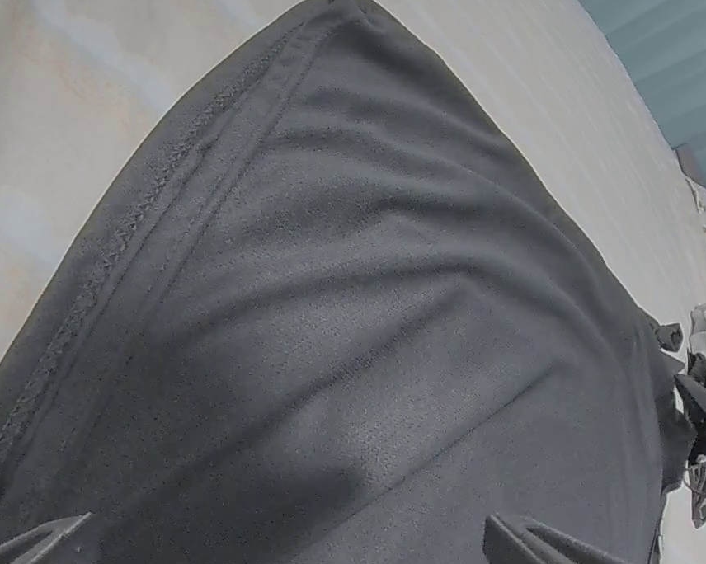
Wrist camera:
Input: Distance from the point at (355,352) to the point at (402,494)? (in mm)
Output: 64 millimeters
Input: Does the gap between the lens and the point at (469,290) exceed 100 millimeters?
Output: yes
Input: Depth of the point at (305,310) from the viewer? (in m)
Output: 0.161 meters
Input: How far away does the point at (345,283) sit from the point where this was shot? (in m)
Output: 0.176 meters
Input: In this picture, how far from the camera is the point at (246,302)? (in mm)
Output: 147 millimeters
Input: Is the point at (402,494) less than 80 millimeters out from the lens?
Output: no
